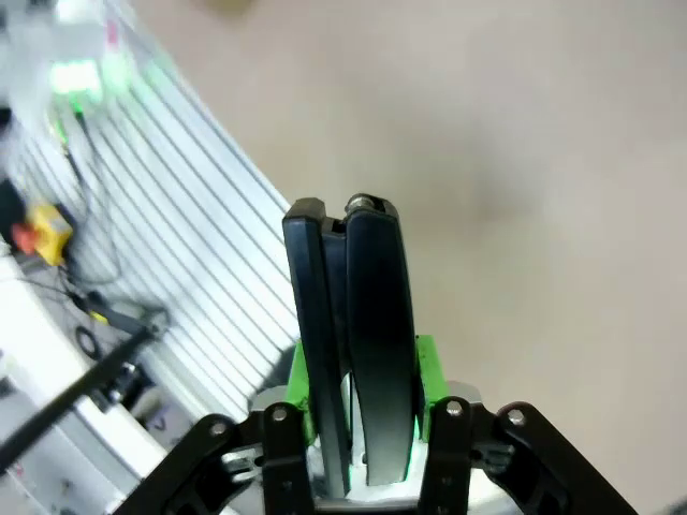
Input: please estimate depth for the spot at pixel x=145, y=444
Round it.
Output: roughly 58 centimetres
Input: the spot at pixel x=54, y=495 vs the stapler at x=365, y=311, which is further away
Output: the spot at pixel x=54, y=495
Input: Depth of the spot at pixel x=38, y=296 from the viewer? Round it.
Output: roughly 55 centimetres
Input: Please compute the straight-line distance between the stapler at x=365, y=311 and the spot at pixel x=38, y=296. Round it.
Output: roughly 71 centimetres
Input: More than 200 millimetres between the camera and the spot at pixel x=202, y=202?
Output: yes
